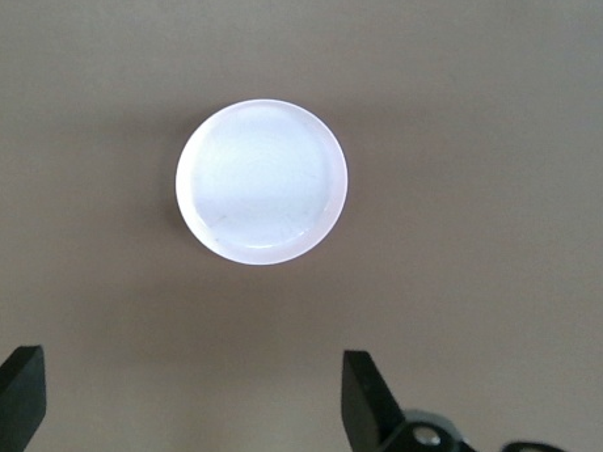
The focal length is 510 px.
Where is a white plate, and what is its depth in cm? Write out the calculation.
Position in the image: (261, 176)
Edge pixels: (176, 182), (346, 182)
Size in the image = 346 − 176 = 170 px
Physical size ≈ 18.7 cm
Depth = focal length × physical size ÷ size in the image = 510 × 18.7 ÷ 170 = 56.1 cm
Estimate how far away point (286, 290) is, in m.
0.598
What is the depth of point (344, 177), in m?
0.557
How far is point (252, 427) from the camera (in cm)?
64.4
